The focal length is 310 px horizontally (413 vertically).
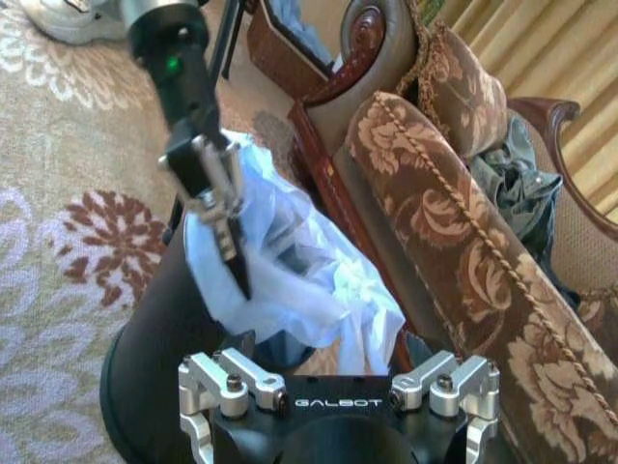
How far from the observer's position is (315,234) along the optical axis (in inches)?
19.25

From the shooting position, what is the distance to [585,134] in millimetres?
1931

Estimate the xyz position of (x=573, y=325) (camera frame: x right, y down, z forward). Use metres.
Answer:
(0.545, 0.135, 0.654)

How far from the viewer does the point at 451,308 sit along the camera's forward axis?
741 mm

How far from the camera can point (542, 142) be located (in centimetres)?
146.3

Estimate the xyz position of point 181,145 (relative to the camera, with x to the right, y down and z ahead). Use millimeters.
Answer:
(-103, -55, 245)

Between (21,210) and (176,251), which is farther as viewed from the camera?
(21,210)

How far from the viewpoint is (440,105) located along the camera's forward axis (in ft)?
3.213

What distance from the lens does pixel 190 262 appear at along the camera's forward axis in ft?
1.091

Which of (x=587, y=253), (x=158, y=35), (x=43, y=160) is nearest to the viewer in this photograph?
(x=158, y=35)

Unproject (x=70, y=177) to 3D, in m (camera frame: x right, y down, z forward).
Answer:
(-0.460, -0.088, 0.588)

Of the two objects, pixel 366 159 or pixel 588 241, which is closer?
pixel 366 159

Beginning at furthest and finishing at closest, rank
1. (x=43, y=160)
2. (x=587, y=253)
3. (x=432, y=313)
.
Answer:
(x=587, y=253) > (x=432, y=313) > (x=43, y=160)

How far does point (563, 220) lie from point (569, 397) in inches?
39.03

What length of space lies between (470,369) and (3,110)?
0.792 m

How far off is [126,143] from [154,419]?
0.539m

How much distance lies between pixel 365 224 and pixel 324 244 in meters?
0.556

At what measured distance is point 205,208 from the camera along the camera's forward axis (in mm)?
259

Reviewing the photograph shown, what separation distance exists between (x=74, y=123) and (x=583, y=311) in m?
1.516

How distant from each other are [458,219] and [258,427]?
2.514 ft

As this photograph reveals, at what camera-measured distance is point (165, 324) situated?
1.197 ft

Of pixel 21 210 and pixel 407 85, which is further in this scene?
pixel 407 85

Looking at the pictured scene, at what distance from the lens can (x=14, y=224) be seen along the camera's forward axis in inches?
18.93
